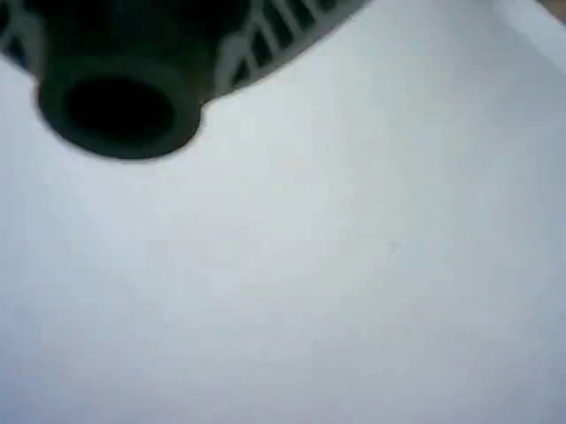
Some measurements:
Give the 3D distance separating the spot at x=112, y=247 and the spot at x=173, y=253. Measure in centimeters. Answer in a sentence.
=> The actual distance between the spot at x=112, y=247 and the spot at x=173, y=253 is close to 3.4 centimeters.
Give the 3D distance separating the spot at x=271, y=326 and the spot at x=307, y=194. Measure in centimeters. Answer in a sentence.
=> The actual distance between the spot at x=271, y=326 and the spot at x=307, y=194 is close to 8.9 centimeters.
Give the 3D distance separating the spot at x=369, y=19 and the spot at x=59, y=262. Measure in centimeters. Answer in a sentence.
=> The actual distance between the spot at x=369, y=19 and the spot at x=59, y=262 is close to 21.2 centimeters.
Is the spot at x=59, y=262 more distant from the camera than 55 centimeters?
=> no
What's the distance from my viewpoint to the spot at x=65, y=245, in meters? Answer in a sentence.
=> From the viewpoint of this photo, the spot at x=65, y=245 is 0.225 meters away.
